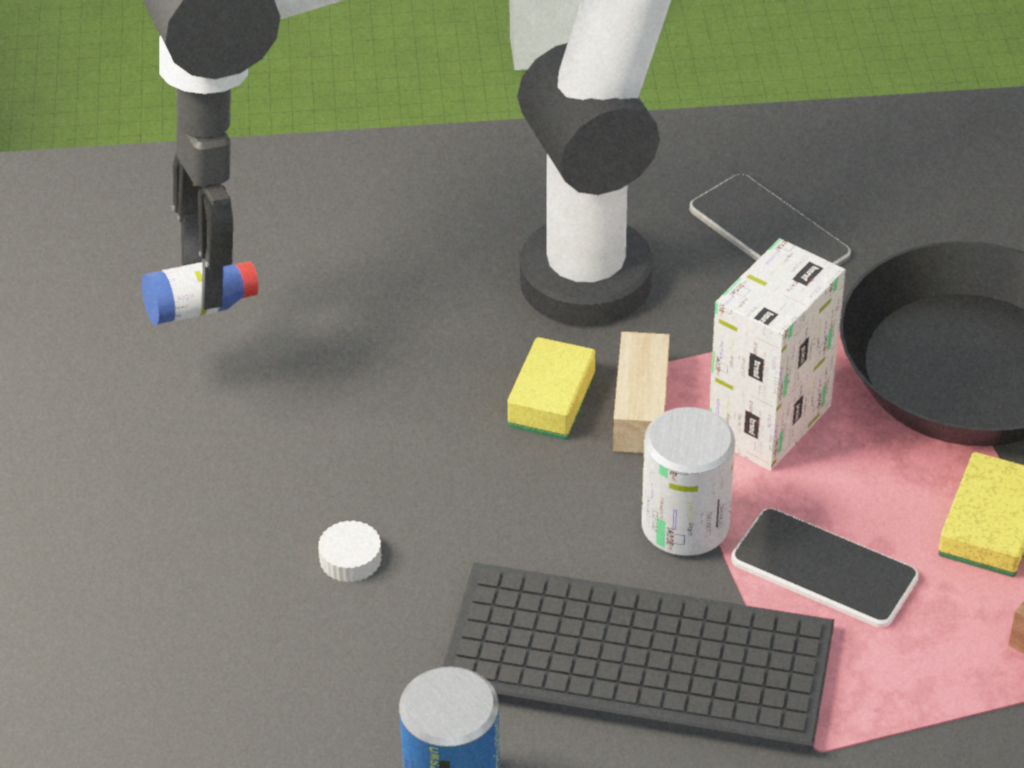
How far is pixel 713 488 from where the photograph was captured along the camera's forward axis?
2114mm

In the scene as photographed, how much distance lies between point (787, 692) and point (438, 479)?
0.38 m

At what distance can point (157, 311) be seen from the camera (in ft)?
7.24

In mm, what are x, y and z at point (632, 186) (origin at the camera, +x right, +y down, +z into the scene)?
(116, -191, 2507)

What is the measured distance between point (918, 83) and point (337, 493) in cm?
167.6

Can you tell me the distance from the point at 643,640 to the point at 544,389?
0.28 meters

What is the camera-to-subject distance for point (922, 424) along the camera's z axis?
7.338ft

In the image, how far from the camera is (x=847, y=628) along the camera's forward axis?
2.12 metres

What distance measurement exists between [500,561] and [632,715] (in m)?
0.20

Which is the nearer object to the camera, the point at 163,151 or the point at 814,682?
the point at 814,682

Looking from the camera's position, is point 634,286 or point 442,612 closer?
point 442,612

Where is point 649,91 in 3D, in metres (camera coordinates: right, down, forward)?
(0.193, -0.411, 3.645)

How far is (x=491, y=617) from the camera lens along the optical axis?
2.10m

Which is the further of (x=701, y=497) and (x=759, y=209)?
(x=759, y=209)

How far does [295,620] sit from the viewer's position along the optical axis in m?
2.13

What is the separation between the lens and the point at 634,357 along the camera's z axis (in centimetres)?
228.1

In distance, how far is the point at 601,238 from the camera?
2327 millimetres
